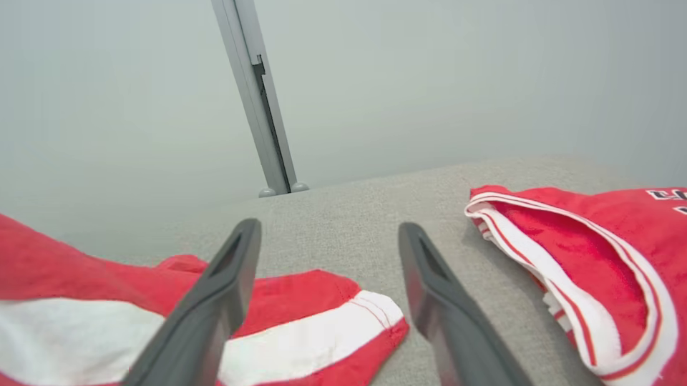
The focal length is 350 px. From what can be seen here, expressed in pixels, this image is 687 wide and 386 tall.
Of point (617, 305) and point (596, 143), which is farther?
point (596, 143)

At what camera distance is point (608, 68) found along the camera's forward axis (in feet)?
2.123

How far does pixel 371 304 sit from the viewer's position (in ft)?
0.771

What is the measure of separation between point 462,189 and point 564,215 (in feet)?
0.418

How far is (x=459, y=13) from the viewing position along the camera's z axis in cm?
60.5

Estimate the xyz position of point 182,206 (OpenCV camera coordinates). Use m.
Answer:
(-0.354, 0.030, 0.763)

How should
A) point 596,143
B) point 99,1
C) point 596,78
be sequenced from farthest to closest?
point 596,143 → point 596,78 → point 99,1

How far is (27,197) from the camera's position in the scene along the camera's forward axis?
75.2 centimetres

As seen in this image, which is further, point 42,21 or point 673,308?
point 42,21

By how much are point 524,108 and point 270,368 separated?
26.37 inches

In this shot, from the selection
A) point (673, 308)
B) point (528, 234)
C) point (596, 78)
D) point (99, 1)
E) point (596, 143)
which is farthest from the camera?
point (596, 143)

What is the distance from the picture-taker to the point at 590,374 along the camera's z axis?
18.0 cm

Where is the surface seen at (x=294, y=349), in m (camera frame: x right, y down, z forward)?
(-0.030, 0.094, 0.207)

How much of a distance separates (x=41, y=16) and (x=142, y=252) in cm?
54.3

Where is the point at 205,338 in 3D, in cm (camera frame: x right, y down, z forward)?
(-2.8, 3.0, 6.9)

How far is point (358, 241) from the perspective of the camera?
0.314 metres

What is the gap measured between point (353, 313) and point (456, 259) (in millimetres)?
96

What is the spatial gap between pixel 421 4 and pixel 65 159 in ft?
2.487

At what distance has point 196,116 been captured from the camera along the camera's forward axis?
677 millimetres

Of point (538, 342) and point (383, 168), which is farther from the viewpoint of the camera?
point (383, 168)

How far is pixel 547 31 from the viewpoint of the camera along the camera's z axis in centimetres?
61.8

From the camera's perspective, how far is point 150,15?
598 millimetres

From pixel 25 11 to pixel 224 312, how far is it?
810 millimetres
